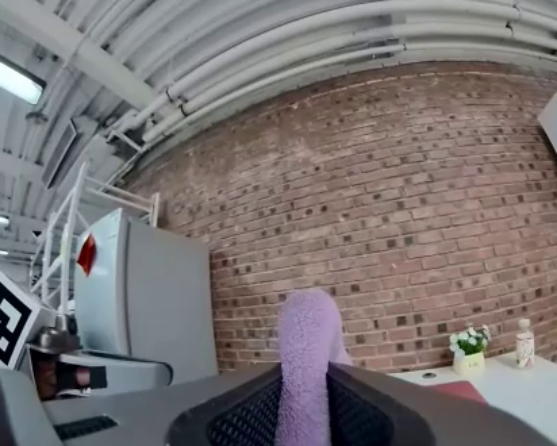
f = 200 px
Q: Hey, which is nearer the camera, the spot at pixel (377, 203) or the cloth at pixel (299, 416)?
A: cloth at pixel (299, 416)
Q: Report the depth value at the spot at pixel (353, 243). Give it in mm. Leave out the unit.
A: 907
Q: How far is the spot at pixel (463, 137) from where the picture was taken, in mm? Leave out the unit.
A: 829
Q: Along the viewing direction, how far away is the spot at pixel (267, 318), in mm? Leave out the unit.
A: 968
